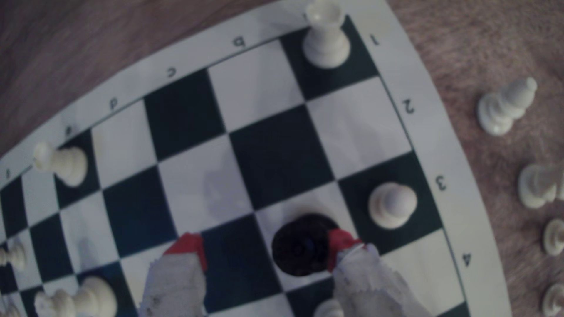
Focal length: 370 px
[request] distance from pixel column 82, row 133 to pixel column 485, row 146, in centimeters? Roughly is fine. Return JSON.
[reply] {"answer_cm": 21}
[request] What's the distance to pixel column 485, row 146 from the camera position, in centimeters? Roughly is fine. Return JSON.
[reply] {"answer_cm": 15}
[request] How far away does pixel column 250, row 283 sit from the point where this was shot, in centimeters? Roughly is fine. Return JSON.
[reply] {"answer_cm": 15}
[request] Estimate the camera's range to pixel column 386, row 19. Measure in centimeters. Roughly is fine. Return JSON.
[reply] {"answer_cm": 16}
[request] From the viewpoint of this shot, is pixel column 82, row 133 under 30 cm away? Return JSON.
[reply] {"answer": true}
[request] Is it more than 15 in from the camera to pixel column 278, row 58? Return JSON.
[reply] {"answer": false}
